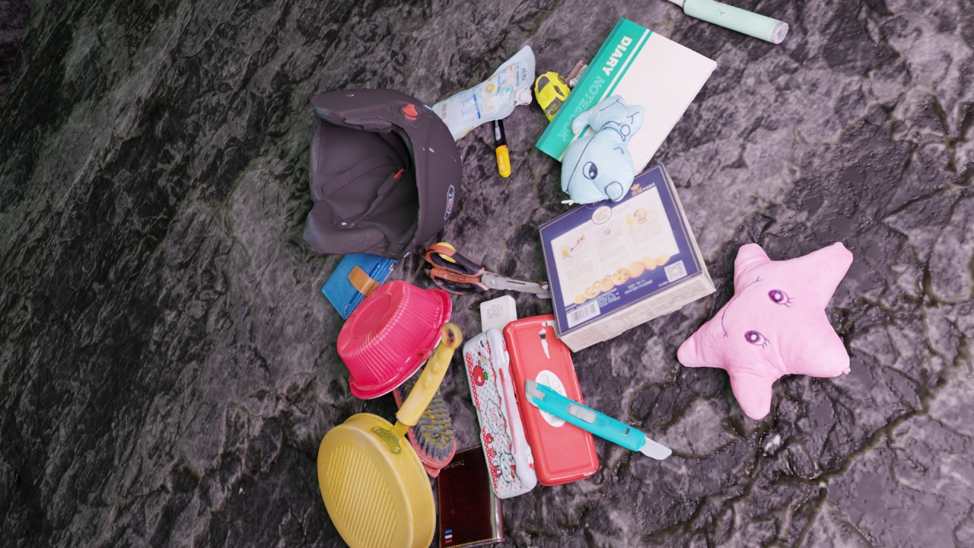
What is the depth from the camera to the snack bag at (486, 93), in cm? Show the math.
Edge pixels: (439, 117), (534, 55)
Physical size across the view ≈ 17.4 cm
Size in pixels = √((534 − 439)² + (117 − 55)²) = 113 px
Focal length ≈ 700 px
Distance = focal length × physical size / size in pixels = 700 × 17.4 / 113 = 107.8 cm
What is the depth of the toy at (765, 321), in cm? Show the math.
Edge pixels: (756, 244), (756, 420)
Physical size across the view ≈ 17.9 cm
Size in pixels = 420 − 244 = 176 px
Distance = focal length × physical size / size in pixels = 700 × 17.9 / 176 = 71.2 cm
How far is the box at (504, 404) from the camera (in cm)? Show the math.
Edge pixels: (510, 321), (550, 485)
Physical size across the view ≈ 20.4 cm
Size in pixels = √((550 − 510)² + (485 − 321)²) = 169 px
Distance = focal length × physical size / size in pixels = 700 × 20.4 / 169 = 84.5 cm
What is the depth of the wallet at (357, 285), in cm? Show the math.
Edge pixels: (339, 314), (395, 260)
Physical size across the view ≈ 12.4 cm
Size in pixels = √((395 − 339)² + (314 − 260)²) = 78 px
Distance = focal length × physical size / size in pixels = 700 × 12.4 / 78 = 111.3 cm
